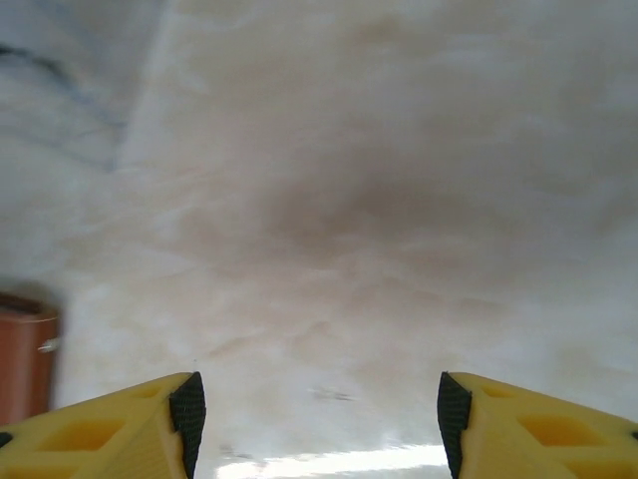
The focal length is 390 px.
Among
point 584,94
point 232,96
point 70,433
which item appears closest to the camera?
point 70,433

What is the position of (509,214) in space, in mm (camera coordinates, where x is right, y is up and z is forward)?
(73, 11, 149)

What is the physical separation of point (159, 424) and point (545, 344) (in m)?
0.138

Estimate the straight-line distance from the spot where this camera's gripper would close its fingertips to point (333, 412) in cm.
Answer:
7.9

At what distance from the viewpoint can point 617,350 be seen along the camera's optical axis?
5.59 inches

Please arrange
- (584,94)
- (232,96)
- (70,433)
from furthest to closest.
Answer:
1. (232,96)
2. (584,94)
3. (70,433)

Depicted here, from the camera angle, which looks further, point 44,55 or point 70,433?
point 44,55

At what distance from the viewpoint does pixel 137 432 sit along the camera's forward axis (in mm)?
64

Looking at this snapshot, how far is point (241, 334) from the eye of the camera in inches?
6.77

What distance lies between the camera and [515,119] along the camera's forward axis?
0.149 metres

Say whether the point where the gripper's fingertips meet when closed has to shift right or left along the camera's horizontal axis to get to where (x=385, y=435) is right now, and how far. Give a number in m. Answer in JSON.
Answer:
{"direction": "right", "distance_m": 0.026}

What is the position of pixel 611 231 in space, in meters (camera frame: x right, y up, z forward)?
(0.107, 0.005, 0.142)

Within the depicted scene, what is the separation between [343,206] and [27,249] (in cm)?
16.1

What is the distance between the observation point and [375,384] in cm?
16.0

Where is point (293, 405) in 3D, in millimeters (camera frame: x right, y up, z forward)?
(-11, -69, 167)

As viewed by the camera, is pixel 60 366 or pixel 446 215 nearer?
pixel 446 215

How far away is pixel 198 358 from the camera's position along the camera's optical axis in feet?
0.578

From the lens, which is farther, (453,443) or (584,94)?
(584,94)

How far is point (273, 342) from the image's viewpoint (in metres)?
0.169

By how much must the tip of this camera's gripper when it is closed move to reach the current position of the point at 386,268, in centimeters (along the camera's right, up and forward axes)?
(2.7, 2.5, 6.6)

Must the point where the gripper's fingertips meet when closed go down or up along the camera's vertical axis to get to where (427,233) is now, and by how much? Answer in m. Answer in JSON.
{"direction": "up", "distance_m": 0.040}

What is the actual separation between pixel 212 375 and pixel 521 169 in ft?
0.507

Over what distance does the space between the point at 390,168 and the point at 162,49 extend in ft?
0.388

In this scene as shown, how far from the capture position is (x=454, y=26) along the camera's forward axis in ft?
0.502

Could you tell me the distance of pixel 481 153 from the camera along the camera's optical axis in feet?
0.496

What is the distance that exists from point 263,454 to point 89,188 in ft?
0.486

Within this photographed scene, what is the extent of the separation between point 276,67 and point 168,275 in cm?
10.4
